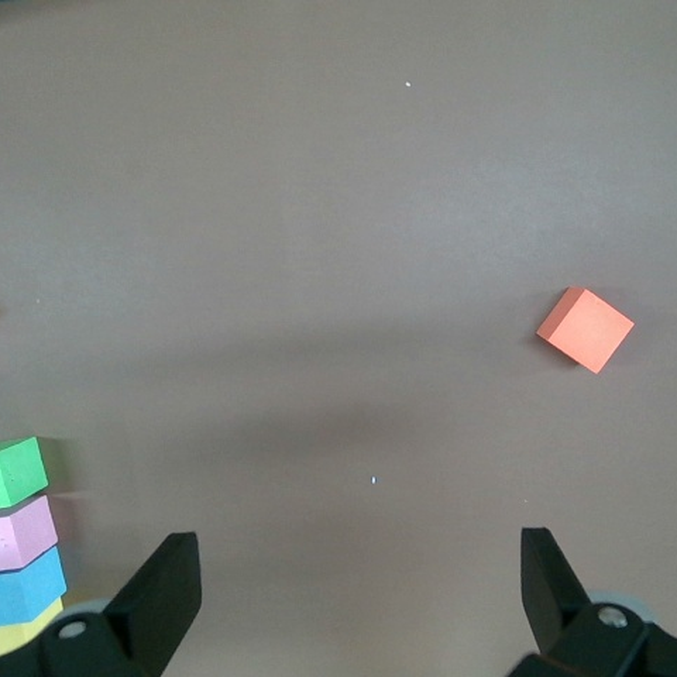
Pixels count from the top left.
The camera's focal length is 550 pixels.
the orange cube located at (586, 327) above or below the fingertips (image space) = Above
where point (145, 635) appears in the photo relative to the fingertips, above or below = Below
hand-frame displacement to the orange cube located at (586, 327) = Right 199mm, up 29mm, forward 372mm
